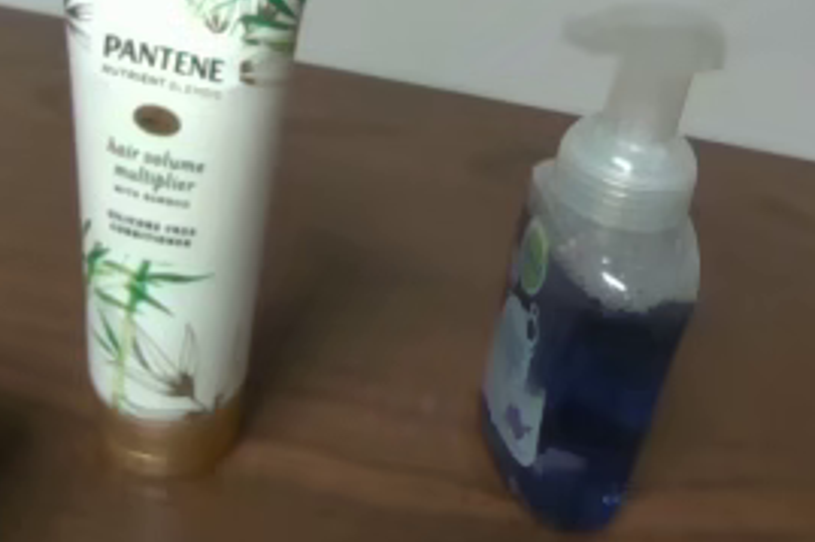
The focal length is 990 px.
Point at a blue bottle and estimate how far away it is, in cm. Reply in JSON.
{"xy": [601, 289], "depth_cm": 28.4}
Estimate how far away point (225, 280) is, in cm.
29.1
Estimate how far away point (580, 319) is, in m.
0.289
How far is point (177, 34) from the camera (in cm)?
25.1
